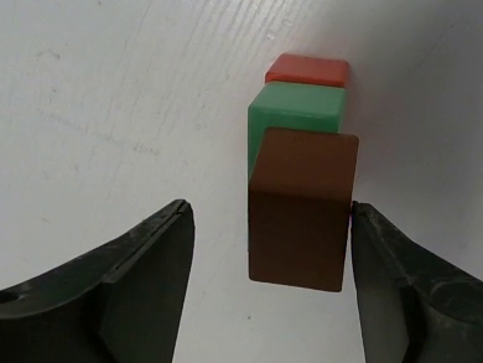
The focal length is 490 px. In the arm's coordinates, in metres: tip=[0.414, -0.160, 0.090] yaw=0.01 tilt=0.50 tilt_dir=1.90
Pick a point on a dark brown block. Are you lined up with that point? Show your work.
Dark brown block: at (304, 171)
Going straight down, the gripper lands at: (270, 212)
Offset right in the picture ≈ 0.010 m
Offset up in the picture ≈ 0.015 m
Picture right, in the arm's axes = (cos(yaw), sin(yaw)) = (cos(0.01), sin(0.01)) = (1.000, 0.010)
Picture up, in the arm's axes = (-sin(yaw), cos(yaw)) = (-0.010, 1.000)
Move = offset right × picture right + offset up × picture up = 0.010 × (1.000, 0.010) + 0.015 × (-0.010, 1.000) = (0.010, 0.015) m
Goal = tip + move = (0.414, -0.160) + (0.010, 0.015) = (0.424, -0.145) m
Length of the move = √(0.010² + 0.015²) = 0.018 m
Lined up (within 0.02 m)? 0.018 < 0.02, so yes
